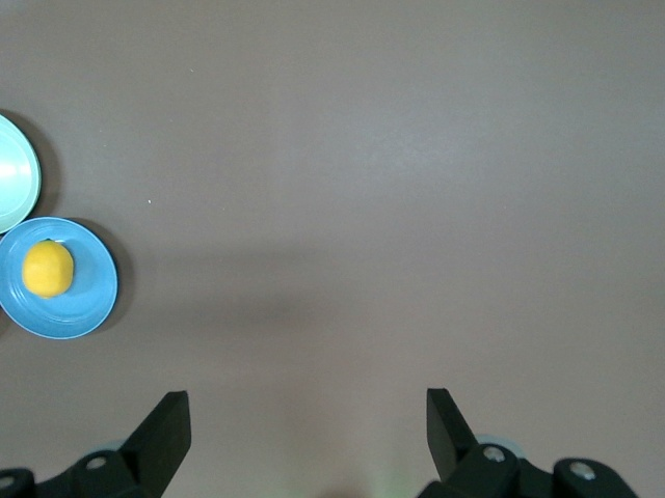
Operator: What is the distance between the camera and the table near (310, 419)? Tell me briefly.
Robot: Roughly 0.686 m.
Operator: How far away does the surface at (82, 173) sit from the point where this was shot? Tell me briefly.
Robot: Maybe 0.625 m.
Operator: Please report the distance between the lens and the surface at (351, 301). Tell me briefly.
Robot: The camera is 0.651 m from the surface at (351, 301).
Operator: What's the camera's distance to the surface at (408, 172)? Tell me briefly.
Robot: 0.618 m from the camera.
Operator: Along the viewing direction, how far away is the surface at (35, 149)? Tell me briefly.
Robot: Around 0.620 m.
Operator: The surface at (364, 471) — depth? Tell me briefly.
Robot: The surface at (364, 471) sits about 0.701 m away.
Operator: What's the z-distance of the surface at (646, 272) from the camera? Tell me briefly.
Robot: About 0.635 m.
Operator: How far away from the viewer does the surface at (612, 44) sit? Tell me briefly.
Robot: Its depth is about 0.581 m.
